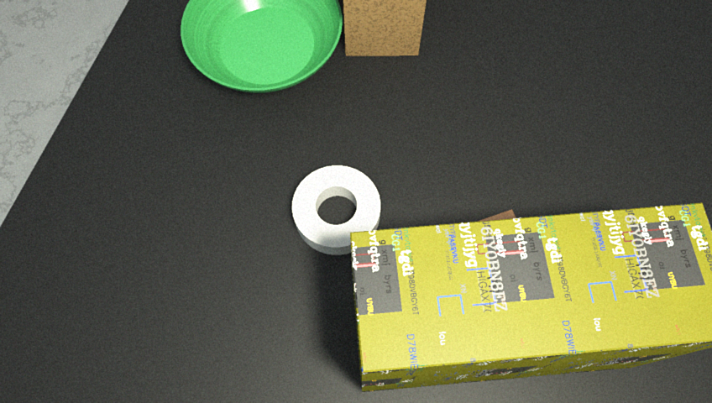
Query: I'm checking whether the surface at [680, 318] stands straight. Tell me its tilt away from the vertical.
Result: 90°.
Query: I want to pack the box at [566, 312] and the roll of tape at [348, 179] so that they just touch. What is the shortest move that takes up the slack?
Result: 30mm.
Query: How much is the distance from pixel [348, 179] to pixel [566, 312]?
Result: 204mm.
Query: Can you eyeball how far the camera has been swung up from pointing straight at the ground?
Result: 23°.
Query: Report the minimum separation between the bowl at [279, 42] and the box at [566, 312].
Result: 166mm.
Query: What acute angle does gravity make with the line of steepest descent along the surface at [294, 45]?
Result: 90°.
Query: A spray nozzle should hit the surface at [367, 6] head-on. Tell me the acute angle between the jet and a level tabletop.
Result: 0°.
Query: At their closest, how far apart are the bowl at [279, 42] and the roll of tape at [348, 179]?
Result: 72mm.
